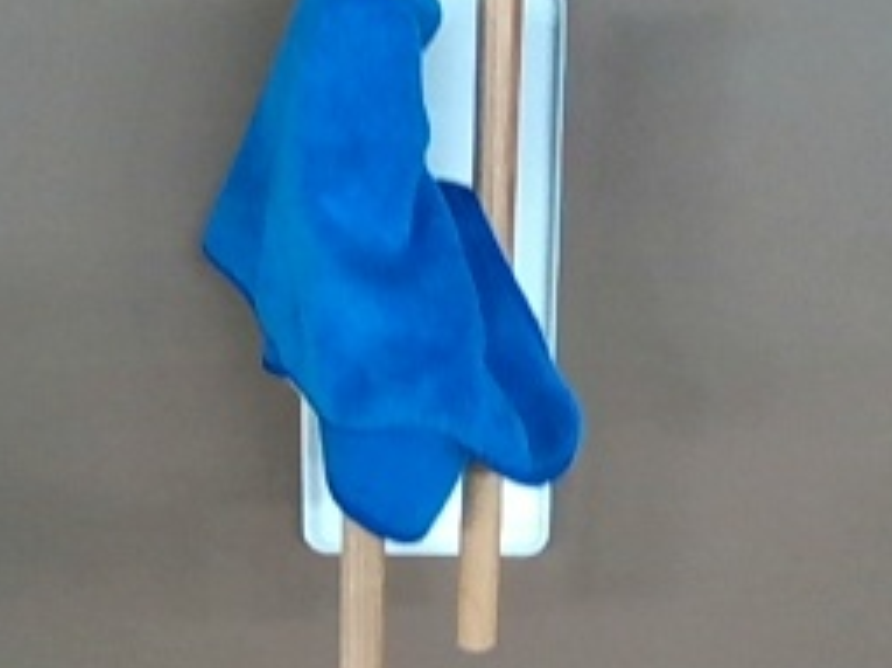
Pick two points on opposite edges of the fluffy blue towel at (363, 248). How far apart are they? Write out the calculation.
True size ≈ 16.1 cm
Opposite edges: (288, 29), (449, 495)
Size in the image = sqrt((449 - 288)^2 + (495 - 29)^2) = 493 px
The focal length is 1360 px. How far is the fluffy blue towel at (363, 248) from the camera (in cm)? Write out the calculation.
Distance from the camera = focal length * true size / size in the image = 1360 * 16.1 / 493 = 44.4 cm
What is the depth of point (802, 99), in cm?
55.5
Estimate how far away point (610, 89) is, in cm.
55.3
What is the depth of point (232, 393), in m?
0.58
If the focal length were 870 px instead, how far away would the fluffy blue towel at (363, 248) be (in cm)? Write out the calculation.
Distance from the camera = focal length * true size / size in the image = 870 * 16.1 / 493 = 28.4 cm
